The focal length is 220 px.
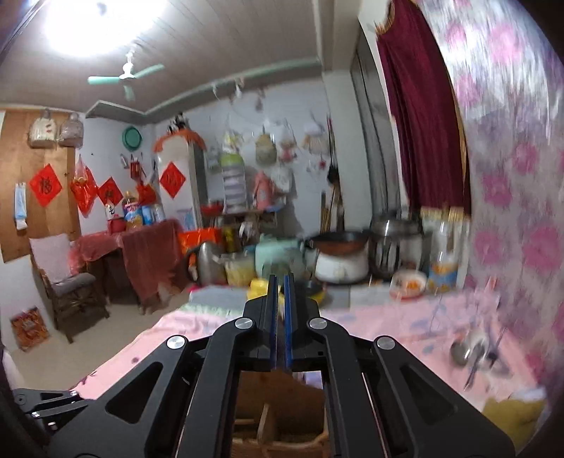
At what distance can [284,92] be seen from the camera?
223.1 cm

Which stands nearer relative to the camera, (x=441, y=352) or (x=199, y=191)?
(x=441, y=352)

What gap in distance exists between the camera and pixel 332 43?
1358mm

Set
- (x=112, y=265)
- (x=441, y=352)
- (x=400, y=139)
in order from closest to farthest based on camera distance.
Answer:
1. (x=441, y=352)
2. (x=400, y=139)
3. (x=112, y=265)

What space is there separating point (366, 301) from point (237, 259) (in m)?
0.566

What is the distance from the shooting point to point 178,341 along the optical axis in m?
0.064

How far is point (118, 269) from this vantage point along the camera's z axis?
1822 mm

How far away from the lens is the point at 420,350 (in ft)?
1.147

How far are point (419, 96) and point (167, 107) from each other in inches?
109.41

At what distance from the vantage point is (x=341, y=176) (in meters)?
2.139

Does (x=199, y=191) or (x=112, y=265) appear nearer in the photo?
(x=112, y=265)

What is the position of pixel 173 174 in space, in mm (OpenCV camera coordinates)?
(-1290, -604, 2298)

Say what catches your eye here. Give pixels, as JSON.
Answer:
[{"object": "holder", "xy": [275, 423]}]

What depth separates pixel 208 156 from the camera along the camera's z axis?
2.514 m

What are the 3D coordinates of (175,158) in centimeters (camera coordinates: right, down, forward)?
(-127.0, -79.9, 226.0)

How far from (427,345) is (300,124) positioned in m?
2.384

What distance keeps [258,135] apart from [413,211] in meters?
2.050

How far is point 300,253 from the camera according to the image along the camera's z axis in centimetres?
88.7
